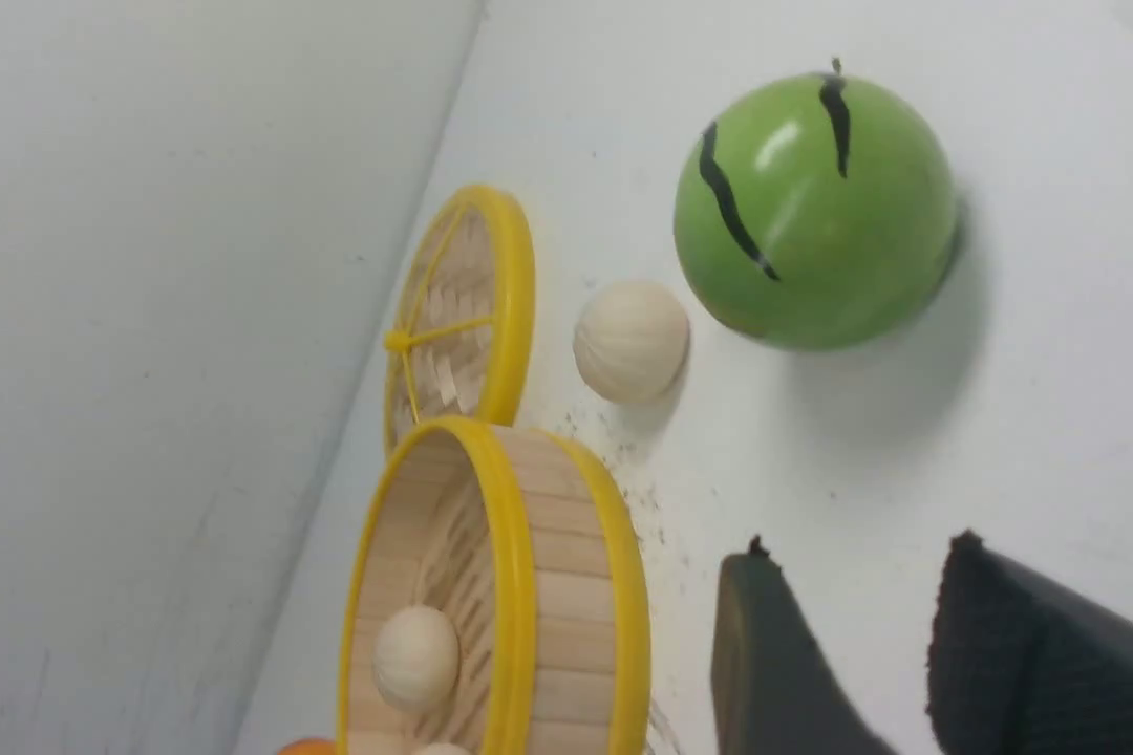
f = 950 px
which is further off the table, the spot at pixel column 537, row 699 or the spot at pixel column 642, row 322 The spot at pixel column 537, row 699.
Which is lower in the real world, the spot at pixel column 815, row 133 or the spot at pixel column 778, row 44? The spot at pixel column 778, row 44.
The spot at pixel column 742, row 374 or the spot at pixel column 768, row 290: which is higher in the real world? The spot at pixel column 768, row 290.
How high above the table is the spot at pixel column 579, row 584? 3cm.
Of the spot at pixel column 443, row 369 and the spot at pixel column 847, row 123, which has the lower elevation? The spot at pixel column 443, row 369.
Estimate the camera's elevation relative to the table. 21cm.
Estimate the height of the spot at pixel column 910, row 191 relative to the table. 4cm.
